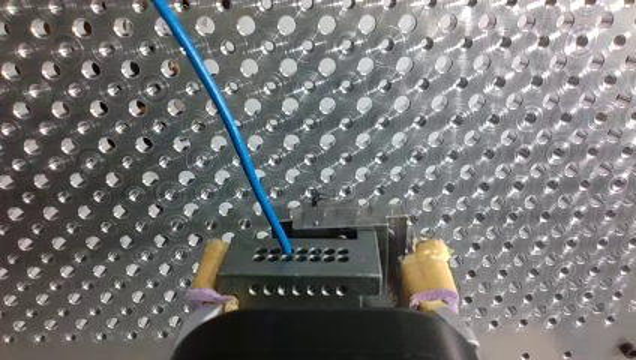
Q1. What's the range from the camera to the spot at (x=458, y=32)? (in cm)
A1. 22.7 centimetres

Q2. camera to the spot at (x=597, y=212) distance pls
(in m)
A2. 0.271 metres

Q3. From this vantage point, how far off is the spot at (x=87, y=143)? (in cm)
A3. 24.5 centimetres

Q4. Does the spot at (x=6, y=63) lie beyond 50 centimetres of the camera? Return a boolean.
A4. false

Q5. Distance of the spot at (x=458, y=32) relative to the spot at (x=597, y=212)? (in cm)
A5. 14.1 centimetres

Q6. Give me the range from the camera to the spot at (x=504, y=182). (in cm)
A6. 26.2 centimetres

